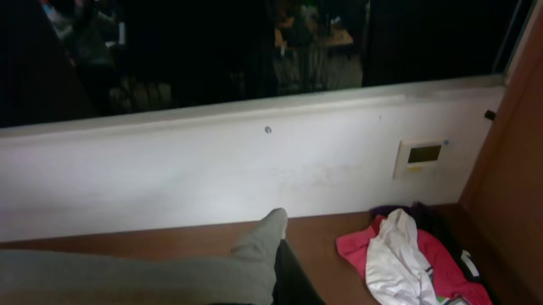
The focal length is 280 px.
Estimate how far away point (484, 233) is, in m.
0.765
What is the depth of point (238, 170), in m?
0.761
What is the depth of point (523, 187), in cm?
63.3
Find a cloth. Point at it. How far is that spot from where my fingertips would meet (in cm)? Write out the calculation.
Where the fingertips would meet: pixel (268, 252), depth ≈ 9.5 cm
Cloth: pixel (399, 268), depth ≈ 67.7 cm
Ahead = object depth - fingertip depth = 67.7 - 9.5 = 58.2 cm
Right of the fingertips ≈ 32.2 cm
Down from the fingertips ≈ 25.4 cm
Total distance = sqrt(ahead^2 + right^2 + down^2) = sqrt(58.2^2 + 32.2^2 + 25.4^2) = 71.2 cm
